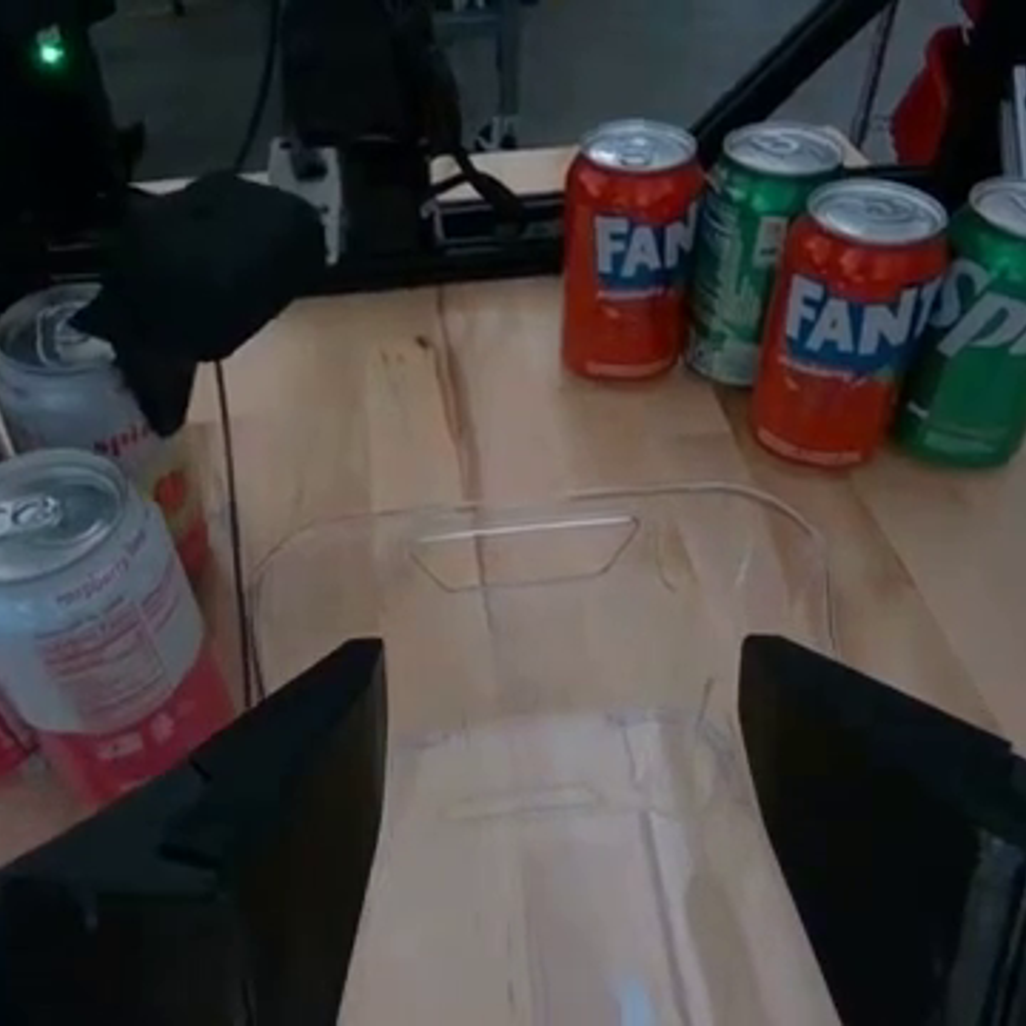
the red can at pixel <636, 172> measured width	6.0 cm
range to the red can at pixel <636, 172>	41.8 cm
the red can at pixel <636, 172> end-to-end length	12.6 cm
